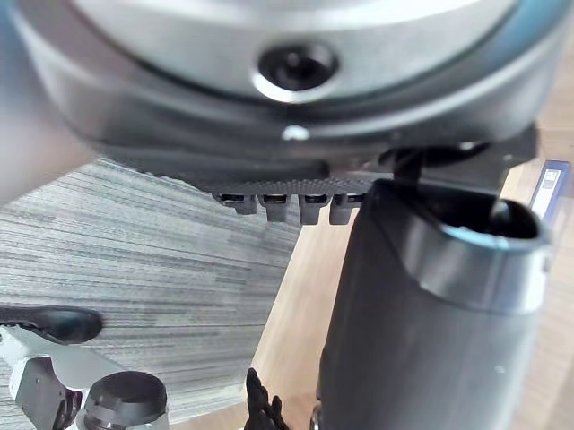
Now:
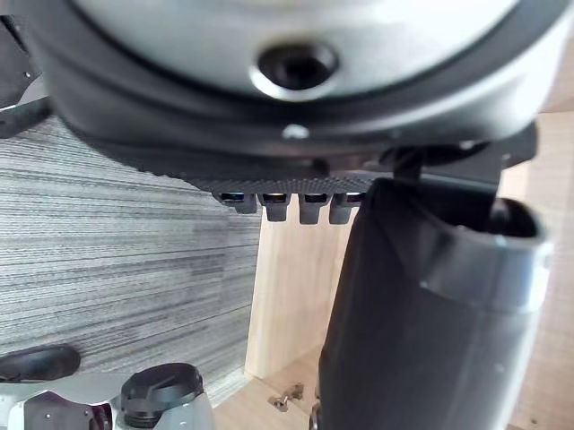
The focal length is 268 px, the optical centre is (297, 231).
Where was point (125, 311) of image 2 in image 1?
[150, 297]
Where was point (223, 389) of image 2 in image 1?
[217, 399]
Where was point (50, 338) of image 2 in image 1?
[84, 302]
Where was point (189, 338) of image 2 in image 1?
[199, 339]
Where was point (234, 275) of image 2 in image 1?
[255, 291]
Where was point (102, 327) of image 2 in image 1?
[128, 306]
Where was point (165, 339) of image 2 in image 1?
[177, 333]
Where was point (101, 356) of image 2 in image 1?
[119, 332]
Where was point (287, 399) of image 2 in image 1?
out of view
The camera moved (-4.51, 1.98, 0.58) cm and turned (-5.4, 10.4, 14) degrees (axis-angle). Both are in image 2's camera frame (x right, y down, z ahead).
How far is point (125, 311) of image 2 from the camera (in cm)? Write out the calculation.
Match in image 1: (150, 297)
Lens distortion: small
Corrected for the turn = (150, 297) rotated by (5.4, -10.4, -14) degrees = (105, 320)
Shift in x = 105 - 125 = -20 px
Pixels from centre = 105 - 297 = -192 px
Depth = (focal length * move right - pixels from centre * move ahead) / shift = (268 * (-4.51) - (-192) * 0.58) / (-20) = (-1208.68 - (-111.36)) / (-20) = -1097.32 / (-20) = 54.9 cm
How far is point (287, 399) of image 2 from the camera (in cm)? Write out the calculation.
Match in image 1: out of view, so can't triangulate
Estimated depth: about 73.0 cm
